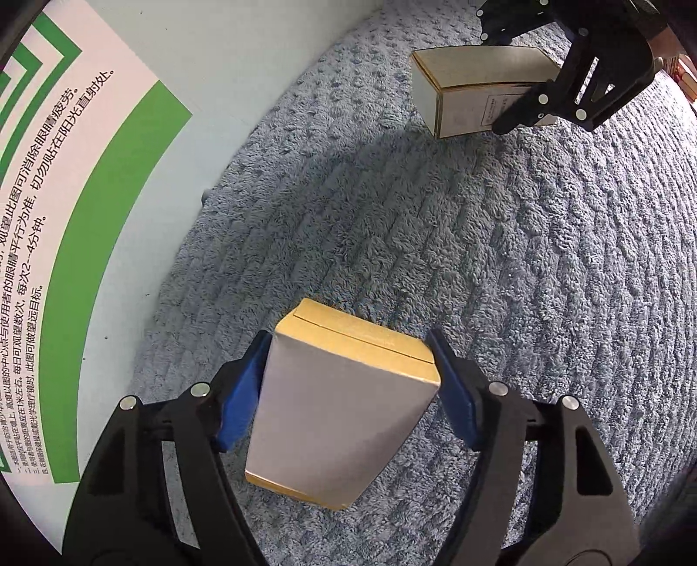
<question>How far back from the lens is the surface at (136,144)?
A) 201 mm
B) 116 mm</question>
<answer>B)</answer>
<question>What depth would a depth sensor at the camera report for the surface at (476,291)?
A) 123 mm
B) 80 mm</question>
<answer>A)</answer>
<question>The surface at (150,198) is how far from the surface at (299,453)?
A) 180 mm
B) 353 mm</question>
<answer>A)</answer>
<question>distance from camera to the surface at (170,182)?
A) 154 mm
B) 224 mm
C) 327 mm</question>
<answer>A)</answer>
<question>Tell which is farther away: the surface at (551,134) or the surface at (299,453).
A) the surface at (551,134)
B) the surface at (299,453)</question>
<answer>A)</answer>
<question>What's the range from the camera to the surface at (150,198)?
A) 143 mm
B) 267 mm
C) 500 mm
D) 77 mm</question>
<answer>A)</answer>
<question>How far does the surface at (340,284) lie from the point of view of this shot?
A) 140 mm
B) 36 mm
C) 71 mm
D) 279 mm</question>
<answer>A)</answer>
